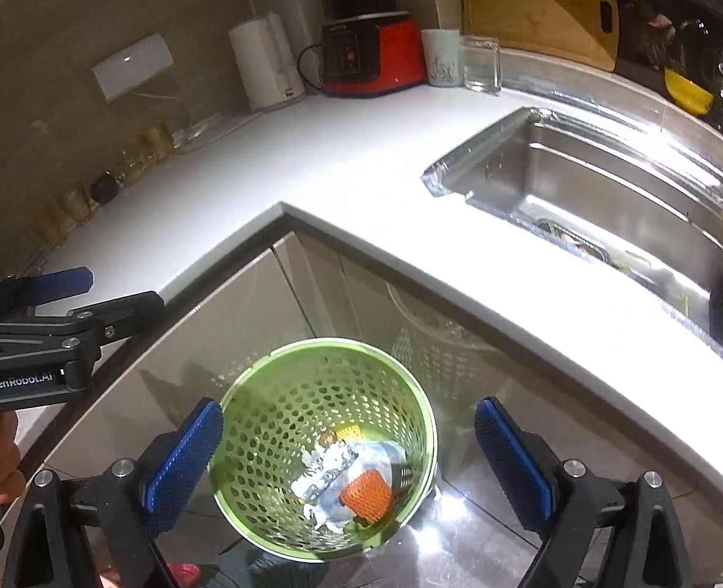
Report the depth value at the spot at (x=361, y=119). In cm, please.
50.1 cm

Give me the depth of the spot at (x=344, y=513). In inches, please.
16.2 in

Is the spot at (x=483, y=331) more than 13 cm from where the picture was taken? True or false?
True

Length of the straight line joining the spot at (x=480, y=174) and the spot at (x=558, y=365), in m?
0.313 m

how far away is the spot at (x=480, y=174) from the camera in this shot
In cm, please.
41.3 cm

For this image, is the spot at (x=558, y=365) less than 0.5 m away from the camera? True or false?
True

